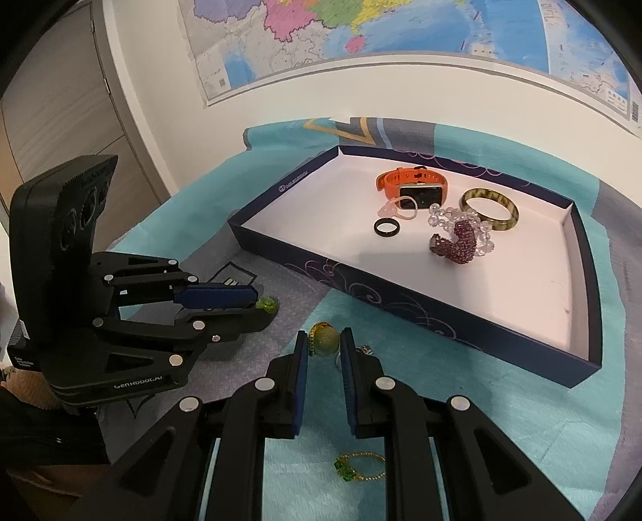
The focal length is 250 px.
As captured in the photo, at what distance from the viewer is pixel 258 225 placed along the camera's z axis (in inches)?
9.07

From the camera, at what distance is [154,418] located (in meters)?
0.12

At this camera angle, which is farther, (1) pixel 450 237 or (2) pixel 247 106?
(2) pixel 247 106

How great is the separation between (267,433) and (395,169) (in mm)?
281

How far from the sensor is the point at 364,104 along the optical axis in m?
0.32

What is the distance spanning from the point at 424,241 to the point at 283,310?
12.2 cm

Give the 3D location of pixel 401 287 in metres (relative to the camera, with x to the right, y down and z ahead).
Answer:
(0.041, 0.005, 0.124)

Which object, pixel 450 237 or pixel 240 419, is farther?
pixel 450 237

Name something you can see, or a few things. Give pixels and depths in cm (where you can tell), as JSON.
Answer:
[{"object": "purple beaded bracelet", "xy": [461, 240]}, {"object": "orange-strapped smartwatch", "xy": [409, 186], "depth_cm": 19.7}, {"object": "large coloured wall map", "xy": [401, 31]}, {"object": "mottled olive bangle", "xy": [489, 209]}, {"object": "green stone", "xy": [356, 469], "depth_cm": 9.3}, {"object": "white floor", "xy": [395, 264], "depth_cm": 17.5}]

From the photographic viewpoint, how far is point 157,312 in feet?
0.64

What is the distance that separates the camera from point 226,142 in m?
0.61

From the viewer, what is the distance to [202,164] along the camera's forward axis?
0.79 m

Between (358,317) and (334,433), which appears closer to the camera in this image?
(334,433)

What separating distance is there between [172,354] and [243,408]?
59mm

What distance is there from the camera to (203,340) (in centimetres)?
12.2

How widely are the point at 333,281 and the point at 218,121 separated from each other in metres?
0.68

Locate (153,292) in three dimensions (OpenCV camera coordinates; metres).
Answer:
(-0.118, 0.011, 0.143)

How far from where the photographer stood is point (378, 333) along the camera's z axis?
0.14 meters
